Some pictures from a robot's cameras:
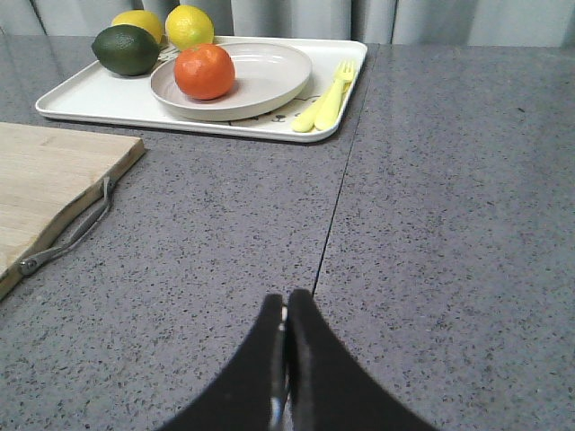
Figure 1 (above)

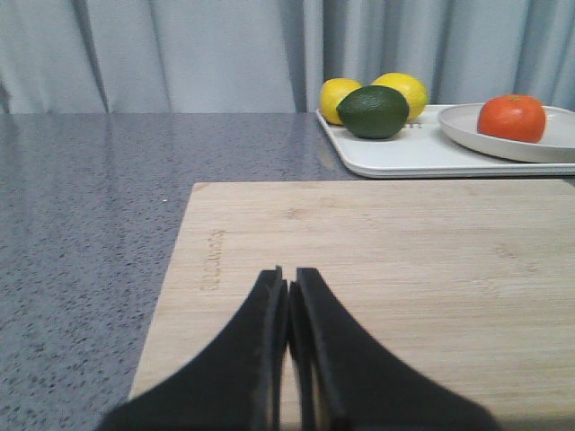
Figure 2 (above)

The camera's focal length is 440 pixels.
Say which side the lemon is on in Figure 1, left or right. Left
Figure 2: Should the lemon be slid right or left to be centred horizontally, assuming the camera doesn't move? Left
